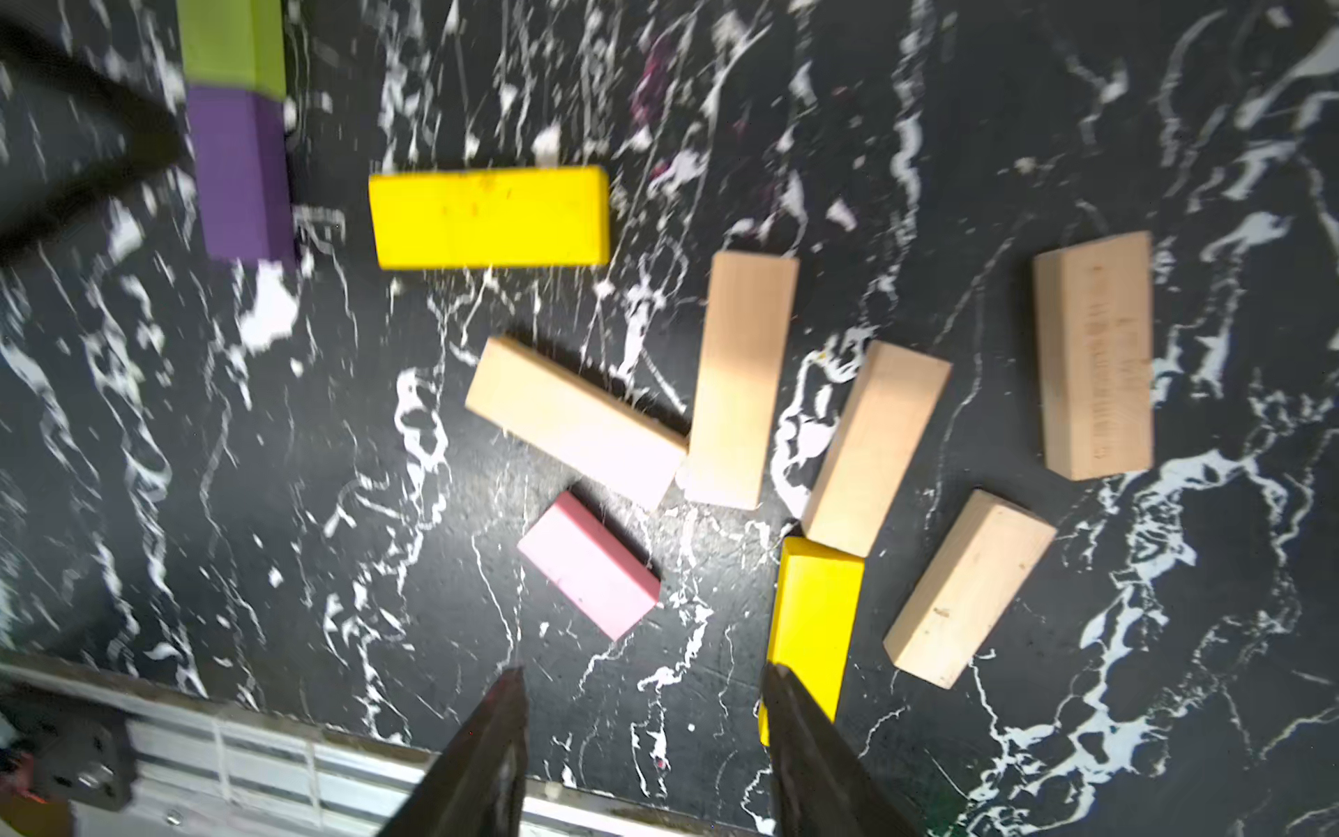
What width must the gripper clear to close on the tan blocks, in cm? Approx. 3.0 cm.
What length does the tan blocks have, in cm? Approx. 8.9 cm.
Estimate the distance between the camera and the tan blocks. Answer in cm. Approx. 17.4 cm.
